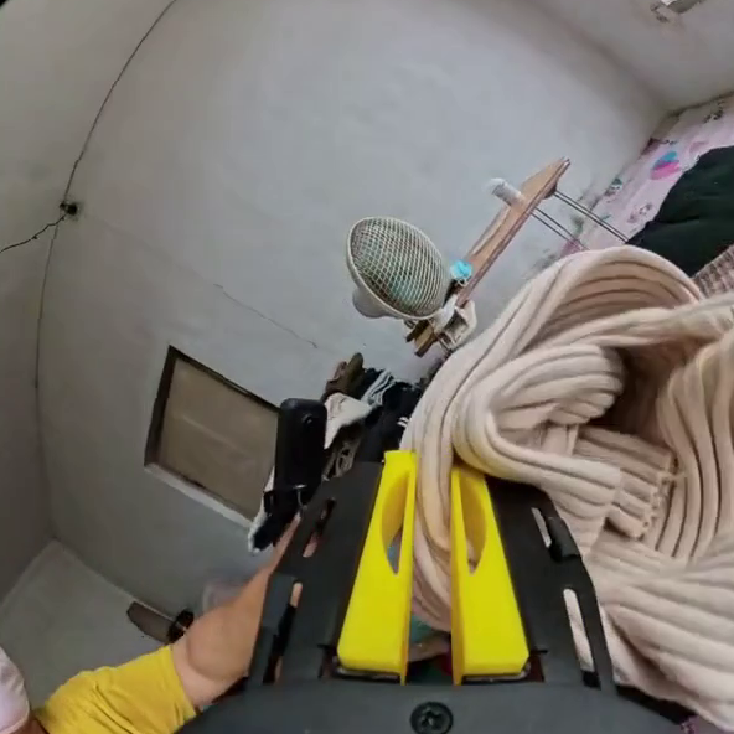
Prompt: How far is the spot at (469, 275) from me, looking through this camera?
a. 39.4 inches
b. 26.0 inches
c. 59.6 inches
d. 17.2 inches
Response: a.

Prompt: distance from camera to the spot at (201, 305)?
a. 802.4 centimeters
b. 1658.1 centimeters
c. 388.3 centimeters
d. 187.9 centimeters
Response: d.

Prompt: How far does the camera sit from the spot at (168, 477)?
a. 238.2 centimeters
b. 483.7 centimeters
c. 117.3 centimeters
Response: a.

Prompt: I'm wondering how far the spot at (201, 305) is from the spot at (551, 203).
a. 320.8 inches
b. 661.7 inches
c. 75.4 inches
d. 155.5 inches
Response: c.

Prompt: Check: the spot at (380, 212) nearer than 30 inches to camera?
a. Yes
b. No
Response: b.

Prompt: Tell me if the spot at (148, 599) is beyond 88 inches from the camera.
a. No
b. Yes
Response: b.

